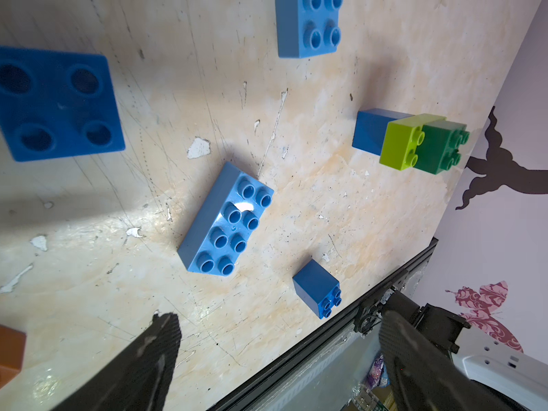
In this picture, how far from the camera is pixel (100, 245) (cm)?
Roughly 11.8 cm from the viewpoint.
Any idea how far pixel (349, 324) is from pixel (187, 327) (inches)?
Estimated: 14.2 in.
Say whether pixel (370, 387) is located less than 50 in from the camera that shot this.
Yes
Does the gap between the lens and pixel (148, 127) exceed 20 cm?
No
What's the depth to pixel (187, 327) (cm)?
18.1 cm, roughly.
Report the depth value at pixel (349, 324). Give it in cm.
It's about 44.4 cm away.
